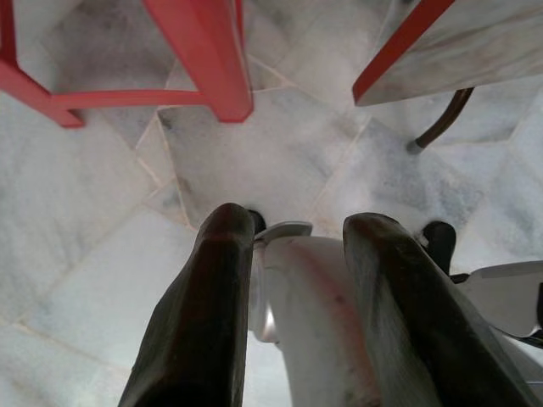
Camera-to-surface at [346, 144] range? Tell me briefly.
640 millimeters, roughly.
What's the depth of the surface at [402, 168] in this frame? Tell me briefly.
650 millimeters or so.
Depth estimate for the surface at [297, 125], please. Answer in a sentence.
I'd estimate 631 millimeters.
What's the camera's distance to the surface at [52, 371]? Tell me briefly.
Approximately 623 millimeters.
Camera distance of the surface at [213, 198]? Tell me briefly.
About 626 millimeters from the camera.
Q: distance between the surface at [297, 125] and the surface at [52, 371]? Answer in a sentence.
I'd say 628 millimeters.
